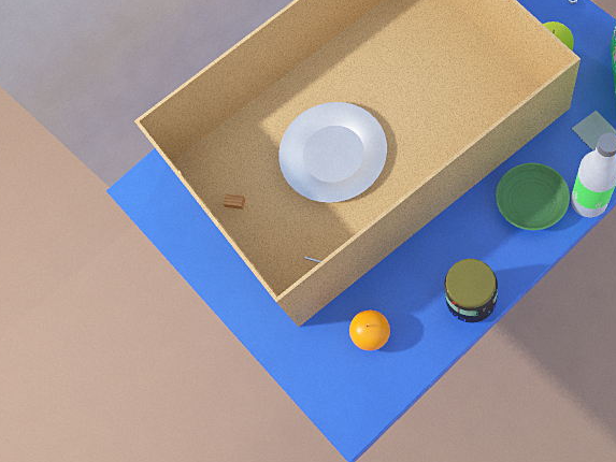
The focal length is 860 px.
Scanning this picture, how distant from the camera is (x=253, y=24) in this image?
1967 mm

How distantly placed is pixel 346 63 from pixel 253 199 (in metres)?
0.307

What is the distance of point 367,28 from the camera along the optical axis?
1590 millimetres

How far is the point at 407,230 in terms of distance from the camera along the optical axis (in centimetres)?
141.2

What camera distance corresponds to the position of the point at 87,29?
63.82 inches

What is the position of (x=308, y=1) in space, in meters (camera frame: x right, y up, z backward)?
(0.000, 0.391, -1.458)

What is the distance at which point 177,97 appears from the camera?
4.709 ft

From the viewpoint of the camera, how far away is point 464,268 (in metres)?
1.305

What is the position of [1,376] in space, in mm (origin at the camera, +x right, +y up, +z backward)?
(-755, -359, -2162)

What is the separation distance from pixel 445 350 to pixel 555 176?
344 millimetres

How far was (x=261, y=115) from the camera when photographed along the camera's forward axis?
157.1cm

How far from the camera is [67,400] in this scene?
6.923 ft

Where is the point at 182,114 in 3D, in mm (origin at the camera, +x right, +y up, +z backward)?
(-215, 200, -1480)

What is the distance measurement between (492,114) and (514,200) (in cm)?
16.5

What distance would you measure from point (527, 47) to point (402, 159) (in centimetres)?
28.3

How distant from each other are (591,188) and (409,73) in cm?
41.9

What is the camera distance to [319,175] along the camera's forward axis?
4.943 feet

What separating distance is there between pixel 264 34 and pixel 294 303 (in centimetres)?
46.5
